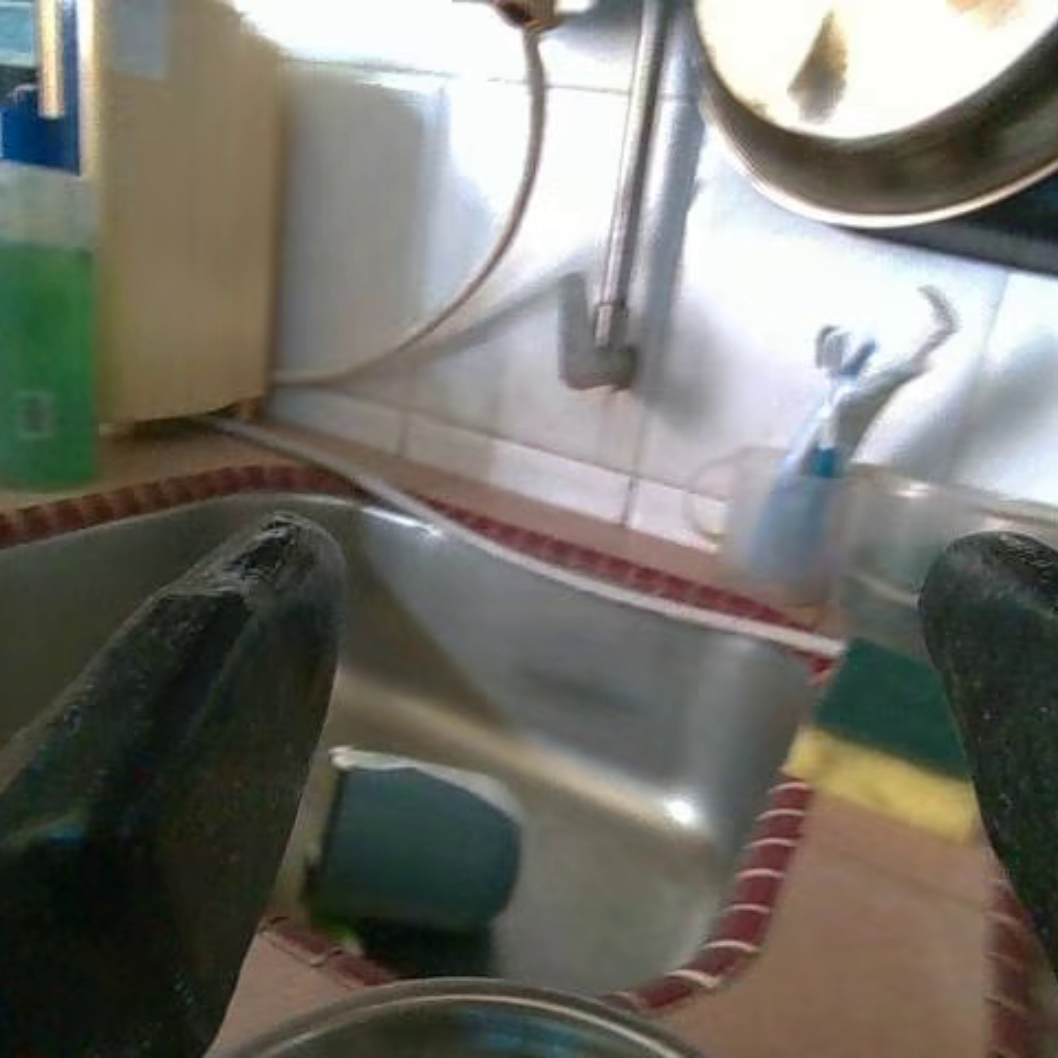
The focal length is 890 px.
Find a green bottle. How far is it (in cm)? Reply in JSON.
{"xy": [31, 225], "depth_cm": 44.6}
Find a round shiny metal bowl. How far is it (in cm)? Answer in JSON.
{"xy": [437, 1019], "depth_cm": 18.3}
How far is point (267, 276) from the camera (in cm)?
65.0
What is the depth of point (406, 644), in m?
0.587
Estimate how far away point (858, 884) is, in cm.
28.5
